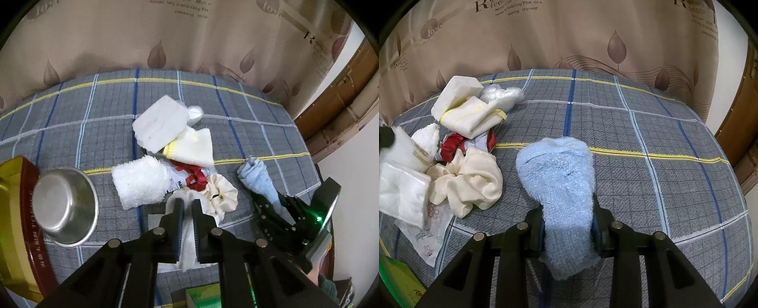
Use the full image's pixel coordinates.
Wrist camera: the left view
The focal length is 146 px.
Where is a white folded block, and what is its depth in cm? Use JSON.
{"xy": [159, 123], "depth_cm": 17.6}
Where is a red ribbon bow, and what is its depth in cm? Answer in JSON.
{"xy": [196, 178], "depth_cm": 19.6}
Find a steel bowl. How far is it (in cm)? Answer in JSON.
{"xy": [66, 206], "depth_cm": 12.7}
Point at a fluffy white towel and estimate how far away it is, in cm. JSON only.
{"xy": [139, 180], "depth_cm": 16.4}
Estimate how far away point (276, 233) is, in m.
0.163
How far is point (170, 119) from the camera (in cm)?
17.1
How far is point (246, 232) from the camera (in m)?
0.212
